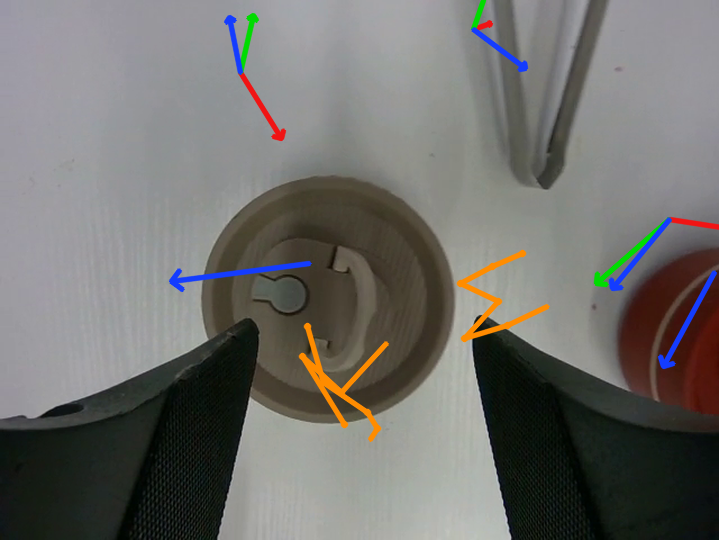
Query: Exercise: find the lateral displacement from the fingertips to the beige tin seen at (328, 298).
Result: 0.015 m to the left
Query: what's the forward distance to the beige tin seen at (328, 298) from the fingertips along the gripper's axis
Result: Around 0.038 m
